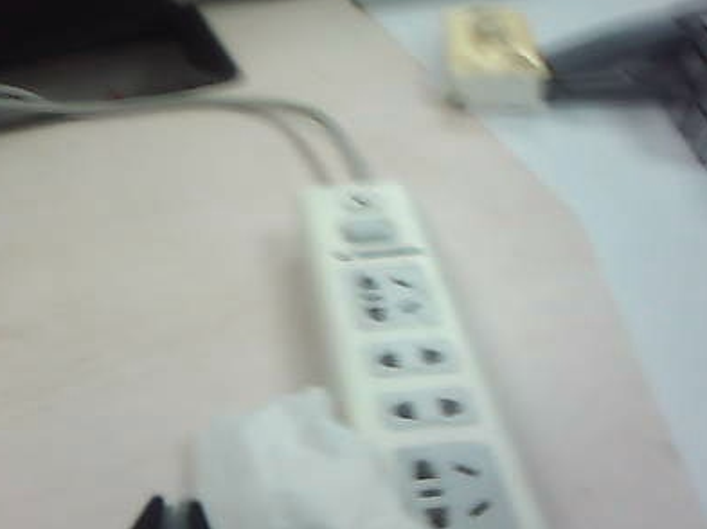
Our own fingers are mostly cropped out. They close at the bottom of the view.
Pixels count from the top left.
[INFO] the button near (360, 231) separation from fingertips: 28.1 cm
